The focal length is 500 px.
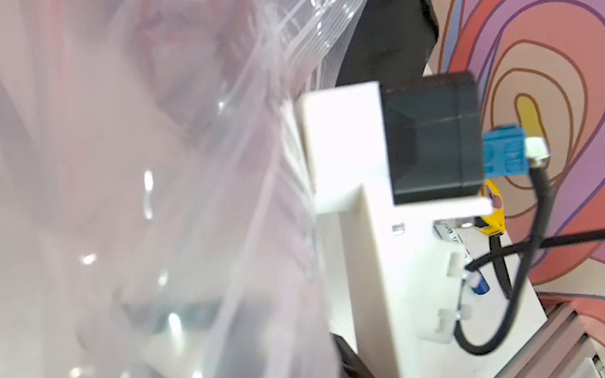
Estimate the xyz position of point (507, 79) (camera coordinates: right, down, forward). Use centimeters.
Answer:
(25.5, -12.8, 76.9)

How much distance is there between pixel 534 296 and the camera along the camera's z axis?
2.353 feet

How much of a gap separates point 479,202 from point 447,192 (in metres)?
0.010

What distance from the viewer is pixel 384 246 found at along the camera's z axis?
0.149 metres

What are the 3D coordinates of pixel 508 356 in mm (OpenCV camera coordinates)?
(225, 183, 629)

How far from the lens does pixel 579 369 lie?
2.371 ft

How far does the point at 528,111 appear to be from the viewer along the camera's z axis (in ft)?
2.492

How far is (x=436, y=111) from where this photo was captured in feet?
0.493

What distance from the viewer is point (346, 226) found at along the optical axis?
0.162 metres

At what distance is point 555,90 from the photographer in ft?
2.404

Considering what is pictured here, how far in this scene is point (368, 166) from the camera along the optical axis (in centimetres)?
15.2

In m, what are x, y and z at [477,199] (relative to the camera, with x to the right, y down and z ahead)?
(0.045, 0.004, 0.154)

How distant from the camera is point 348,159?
154 millimetres
